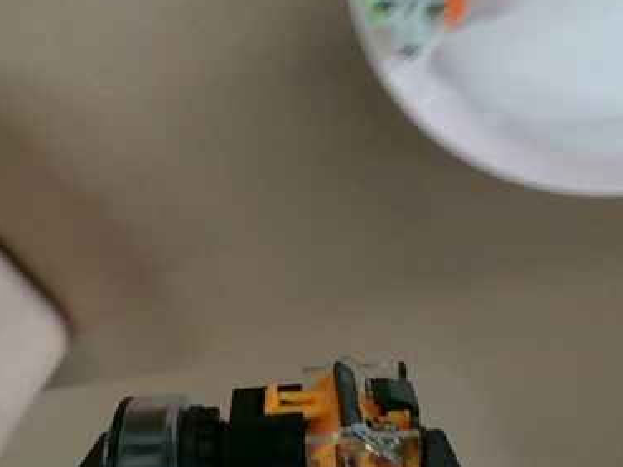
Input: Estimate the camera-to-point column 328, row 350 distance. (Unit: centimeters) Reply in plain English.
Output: Maybe 43.1 cm.
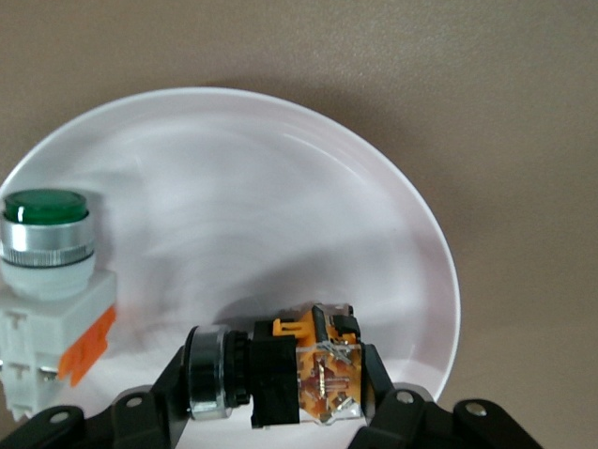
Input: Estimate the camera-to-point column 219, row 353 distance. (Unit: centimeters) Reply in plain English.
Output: Maybe 13.5 cm.
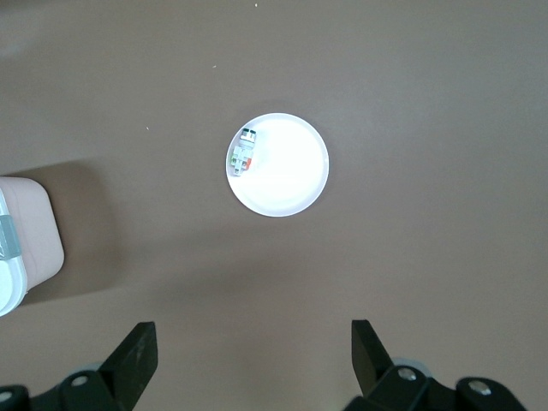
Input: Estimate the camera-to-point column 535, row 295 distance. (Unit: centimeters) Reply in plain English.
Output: Maybe 61.9 cm.
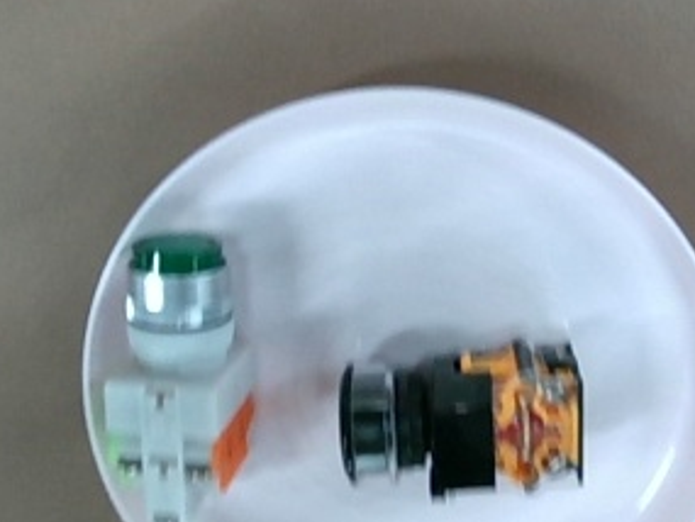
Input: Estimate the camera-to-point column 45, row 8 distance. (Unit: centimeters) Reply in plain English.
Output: Maybe 27.5 cm.
